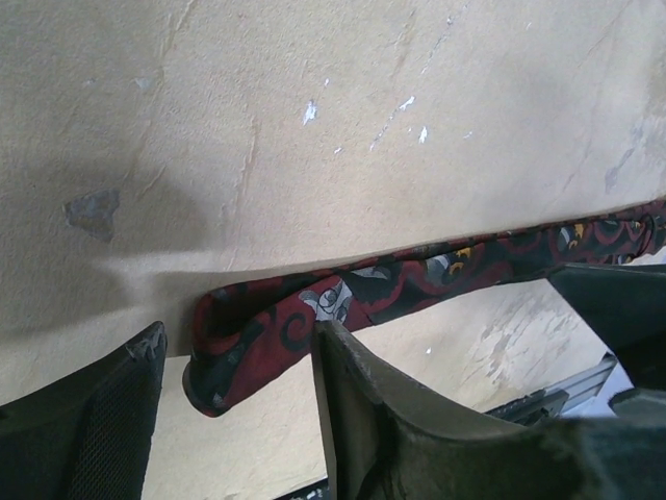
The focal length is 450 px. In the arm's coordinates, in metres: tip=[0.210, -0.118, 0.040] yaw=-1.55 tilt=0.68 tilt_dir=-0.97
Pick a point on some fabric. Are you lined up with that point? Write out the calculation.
Fabric: at (256, 317)
Spot straight below the gripper: (202, 286)
Error right in the image ≈ 0.014 m
Error up in the image ≈ -0.009 m
Image right, in the arm's axes = (cos(yaw), sin(yaw)) = (cos(-1.55), sin(-1.55)) = (0.021, -1.000)
Image up, in the arm's axes = (-sin(yaw), cos(yaw)) = (1.000, 0.021)
Move = error right × image right + error up × image up = 0.014 × (0.021, -1.000) + (-0.009) × (1.000, 0.021) = (-0.009, -0.014) m
New position = tip + move = (0.210, -0.118) + (-0.009, -0.014) = (0.201, -0.132) m
Distance to move = √((-0.009)² + (-0.014)²) = 0.017 m
Lined up (within 0.02 m)? 0.017 < 0.02, so yes
